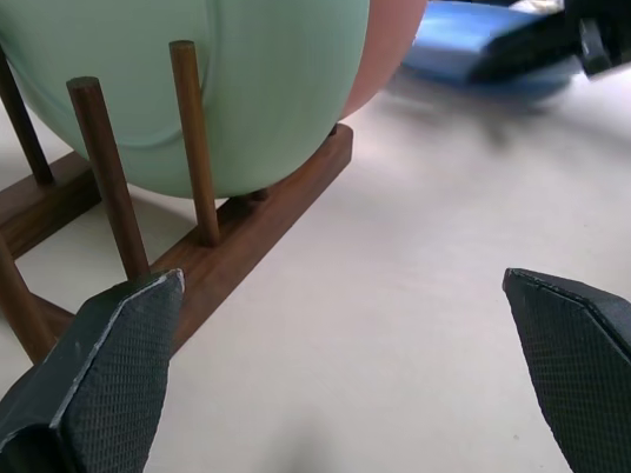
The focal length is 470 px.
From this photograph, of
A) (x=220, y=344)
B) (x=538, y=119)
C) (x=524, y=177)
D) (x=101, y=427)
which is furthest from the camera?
(x=538, y=119)

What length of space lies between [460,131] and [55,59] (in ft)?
0.793

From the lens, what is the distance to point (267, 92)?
0.489ft

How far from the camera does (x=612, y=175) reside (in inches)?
10.86

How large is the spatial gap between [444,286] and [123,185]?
13.2cm

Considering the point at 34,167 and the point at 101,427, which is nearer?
the point at 101,427

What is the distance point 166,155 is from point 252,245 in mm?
51

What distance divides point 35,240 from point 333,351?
14.9 centimetres

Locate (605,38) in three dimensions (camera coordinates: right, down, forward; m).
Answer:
(0.175, -0.120, 0.286)

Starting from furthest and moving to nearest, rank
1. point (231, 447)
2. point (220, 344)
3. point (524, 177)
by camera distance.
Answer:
point (524, 177), point (220, 344), point (231, 447)

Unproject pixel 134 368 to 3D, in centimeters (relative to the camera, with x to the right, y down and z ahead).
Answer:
(-2.9, 2.2, 7.4)

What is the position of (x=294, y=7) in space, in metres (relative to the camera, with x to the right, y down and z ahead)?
(-0.006, -0.064, 0.131)

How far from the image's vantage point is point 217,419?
0.146 m

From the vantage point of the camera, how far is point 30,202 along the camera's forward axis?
0.210 meters

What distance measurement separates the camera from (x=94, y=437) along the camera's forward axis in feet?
0.201

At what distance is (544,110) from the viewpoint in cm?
34.9

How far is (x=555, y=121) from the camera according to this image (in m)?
0.333

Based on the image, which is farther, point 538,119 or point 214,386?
point 538,119

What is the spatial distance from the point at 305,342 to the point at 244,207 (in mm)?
69

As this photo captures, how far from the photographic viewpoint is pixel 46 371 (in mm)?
62

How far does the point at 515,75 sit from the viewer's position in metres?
0.343

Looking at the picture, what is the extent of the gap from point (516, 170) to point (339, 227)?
0.122 metres

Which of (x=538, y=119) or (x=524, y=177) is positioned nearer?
(x=524, y=177)
